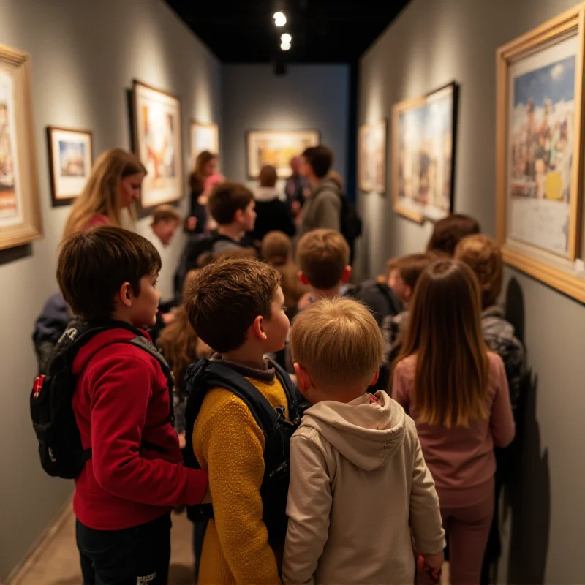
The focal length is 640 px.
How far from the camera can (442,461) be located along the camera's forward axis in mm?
2150

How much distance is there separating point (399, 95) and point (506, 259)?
13.0 ft

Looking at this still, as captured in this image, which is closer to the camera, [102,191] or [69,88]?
[102,191]

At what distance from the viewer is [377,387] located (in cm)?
263

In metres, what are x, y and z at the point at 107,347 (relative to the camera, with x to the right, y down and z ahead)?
(-0.46, 0.14, 1.57)

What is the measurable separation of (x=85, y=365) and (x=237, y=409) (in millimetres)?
456

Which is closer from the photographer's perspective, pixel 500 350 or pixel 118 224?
pixel 500 350

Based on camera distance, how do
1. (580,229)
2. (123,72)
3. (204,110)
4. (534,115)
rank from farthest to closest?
(204,110)
(123,72)
(534,115)
(580,229)

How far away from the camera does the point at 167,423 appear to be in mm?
1658

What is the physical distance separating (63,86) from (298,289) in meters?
1.81

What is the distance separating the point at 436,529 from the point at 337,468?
0.35 meters

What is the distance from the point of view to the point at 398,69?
6.50m

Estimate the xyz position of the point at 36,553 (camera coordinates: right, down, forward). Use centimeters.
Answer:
(-123, 126, 307)

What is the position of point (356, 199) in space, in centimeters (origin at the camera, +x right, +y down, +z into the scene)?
(110, -159, 1093)

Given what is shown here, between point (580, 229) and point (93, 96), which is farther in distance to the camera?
point (93, 96)

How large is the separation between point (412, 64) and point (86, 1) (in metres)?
2.94

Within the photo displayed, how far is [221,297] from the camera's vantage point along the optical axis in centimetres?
142

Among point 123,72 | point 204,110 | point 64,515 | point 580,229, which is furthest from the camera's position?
point 204,110

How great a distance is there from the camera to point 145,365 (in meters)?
1.55

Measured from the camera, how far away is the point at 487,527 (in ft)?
7.52

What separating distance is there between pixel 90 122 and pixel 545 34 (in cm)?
272

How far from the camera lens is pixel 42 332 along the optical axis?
2.86 m

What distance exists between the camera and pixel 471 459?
7.13ft
